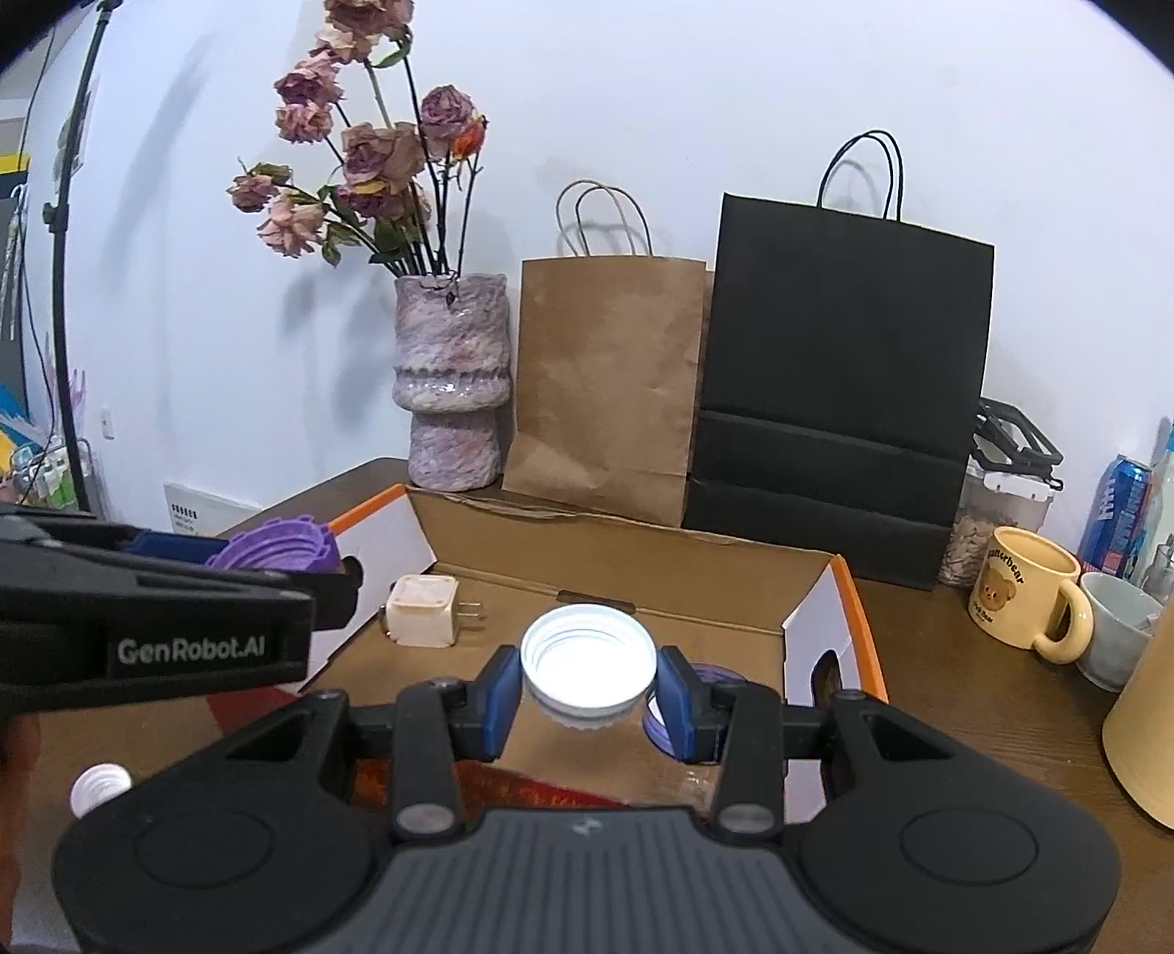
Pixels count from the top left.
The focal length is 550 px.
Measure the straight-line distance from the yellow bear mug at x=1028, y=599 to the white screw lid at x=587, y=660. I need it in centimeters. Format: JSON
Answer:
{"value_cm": 41.4}
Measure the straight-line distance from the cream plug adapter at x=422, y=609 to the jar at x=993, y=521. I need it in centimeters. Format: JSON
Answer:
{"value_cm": 49.8}
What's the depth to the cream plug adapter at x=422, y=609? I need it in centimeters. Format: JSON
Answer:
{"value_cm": 32.9}
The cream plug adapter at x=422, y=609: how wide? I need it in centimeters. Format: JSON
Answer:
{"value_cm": 4.9}
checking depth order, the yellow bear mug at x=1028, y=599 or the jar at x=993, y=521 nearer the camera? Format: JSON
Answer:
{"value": "yellow bear mug"}
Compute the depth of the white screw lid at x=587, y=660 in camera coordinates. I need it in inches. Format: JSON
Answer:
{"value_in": 5.8}
